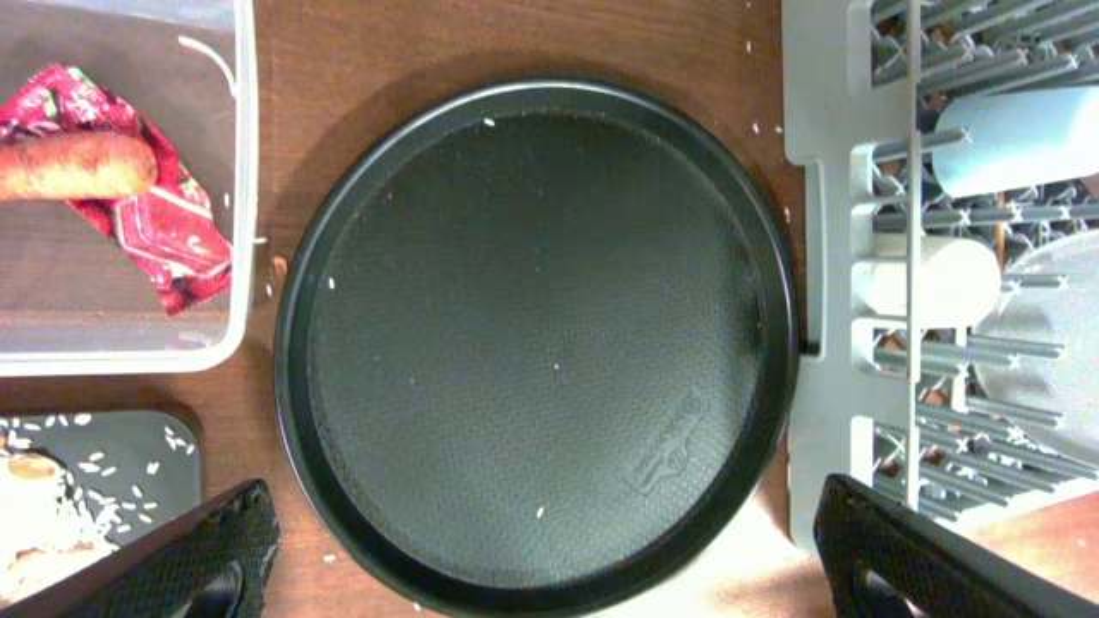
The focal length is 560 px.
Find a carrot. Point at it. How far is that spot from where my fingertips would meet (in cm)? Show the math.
Where the fingertips would meet: at (545, 507), depth ≈ 9.5 cm
Carrot: at (62, 165), depth ≈ 26.3 cm
Forward = object depth - fingertip depth = 26.3 - 9.5 = 16.8 cm
Right of the fingertips ≈ -23.2 cm
Down from the fingertips ≈ -10.3 cm
Total distance = √(forward² + right² + down²) = √(16.8² + (-23.2)² + (-10.3)²) = 30.4 cm
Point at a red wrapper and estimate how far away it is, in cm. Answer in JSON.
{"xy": [158, 222], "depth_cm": 29.3}
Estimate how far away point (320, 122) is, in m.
0.325
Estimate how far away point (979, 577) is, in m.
0.061
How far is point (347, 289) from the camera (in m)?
0.333
